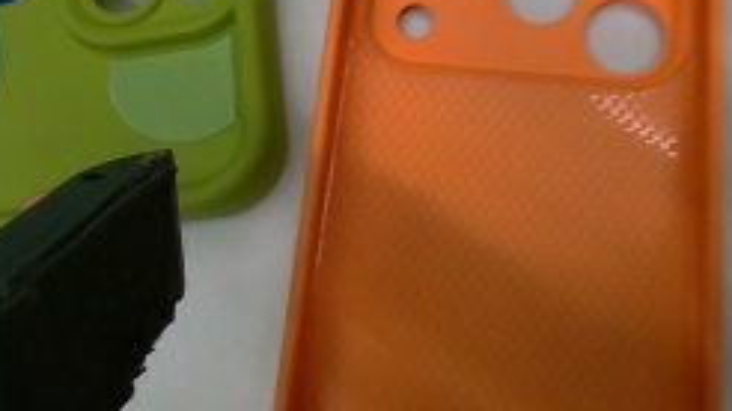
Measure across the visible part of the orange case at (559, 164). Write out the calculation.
Actual size ≈ 7.7 cm
Opposite edges: (311, 161), (718, 166)
Apparent size = sqrt((718 - 311)^2 + (166 - 161)^2) = 407 px
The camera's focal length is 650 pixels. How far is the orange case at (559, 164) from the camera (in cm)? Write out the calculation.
Distance = focal length * actual size / apparent size = 650 * 7.7 / 407 = 12.3 cm
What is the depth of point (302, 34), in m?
0.138
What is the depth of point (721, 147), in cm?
12.2
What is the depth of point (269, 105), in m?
0.124
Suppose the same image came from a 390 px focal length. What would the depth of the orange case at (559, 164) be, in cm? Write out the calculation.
Distance = focal length * actual size / apparent size = 390 * 7.7 / 407 = 7.4 cm
